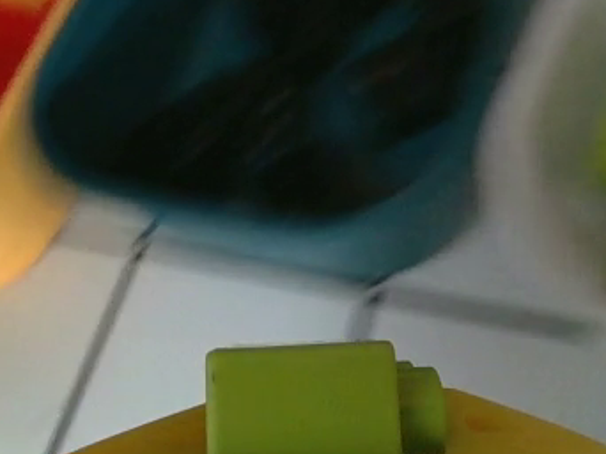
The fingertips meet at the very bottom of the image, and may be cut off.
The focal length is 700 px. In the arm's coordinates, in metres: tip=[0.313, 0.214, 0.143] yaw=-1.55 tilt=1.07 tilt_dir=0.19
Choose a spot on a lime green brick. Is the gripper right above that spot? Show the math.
Lime green brick: pixel (298, 444)
Where the gripper would land: (326, 434)
Error right in the picture: about 0.004 m
Error up in the picture: about -0.006 m
Picture right, in the arm's axes = (cos(yaw), sin(yaw)) = (cos(-1.55), sin(-1.55)) = (0.021, -1.000)
Picture up, in the arm's axes = (-sin(yaw), cos(yaw)) = (1.000, 0.021)
Move = error right * picture right + error up * picture up = 0.004 * (0.021, -1.000) + (-0.006) * (1.000, 0.021) = (-0.006, -0.004) m
Goal = tip + move = (0.313, 0.214) + (-0.006, -0.004) = (0.307, 0.210) m
Distance to move = sqrt((-0.006)^2 + (-0.004)^2) = 0.007 m
Lined up (within 0.02 m)? 0.007 < 0.02, so yes
